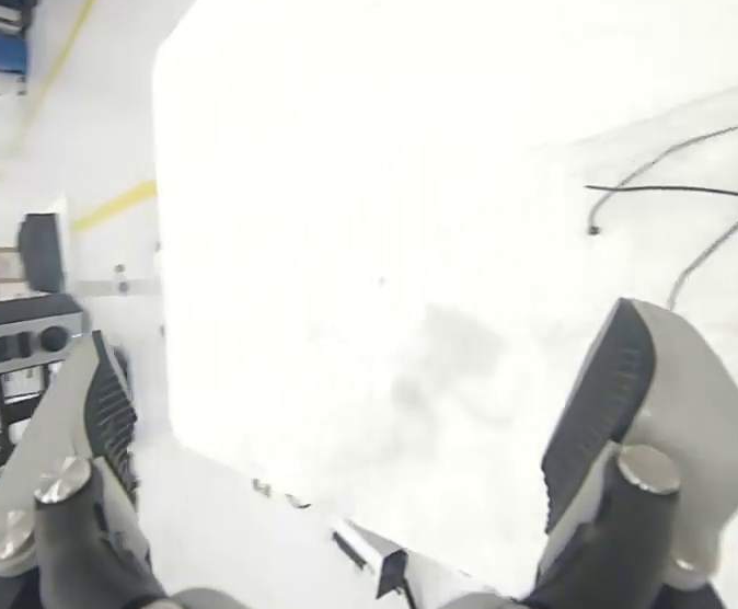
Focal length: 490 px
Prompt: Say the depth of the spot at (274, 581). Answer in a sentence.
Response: Looking through the camera, the spot at (274, 581) is about 183.0 cm away.

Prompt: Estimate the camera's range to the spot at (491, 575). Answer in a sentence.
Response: As far as I can tell, the spot at (491, 575) is 32.8 cm from the camera.

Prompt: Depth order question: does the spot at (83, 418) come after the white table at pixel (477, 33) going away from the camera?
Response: no

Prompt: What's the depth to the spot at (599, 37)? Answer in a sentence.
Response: The estimated depth of the spot at (599, 37) from the camera is 26.2 cm.

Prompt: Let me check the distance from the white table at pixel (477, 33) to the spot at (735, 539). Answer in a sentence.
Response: distance from the white table at pixel (477, 33) to the spot at (735, 539) is roughly 30.9 cm

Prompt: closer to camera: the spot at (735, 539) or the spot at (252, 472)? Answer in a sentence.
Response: Looking at the spot at (735, 539) and the spot at (252, 472), the camera sits closer to the spot at (735, 539).

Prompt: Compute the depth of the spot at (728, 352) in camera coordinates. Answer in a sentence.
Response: The distance between the lens and the spot at (728, 352) is 23.1 cm.

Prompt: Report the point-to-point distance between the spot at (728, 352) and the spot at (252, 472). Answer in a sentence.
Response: The spot at (252, 472) lies at a distance from the spot at (728, 352) of about 47.1 cm.

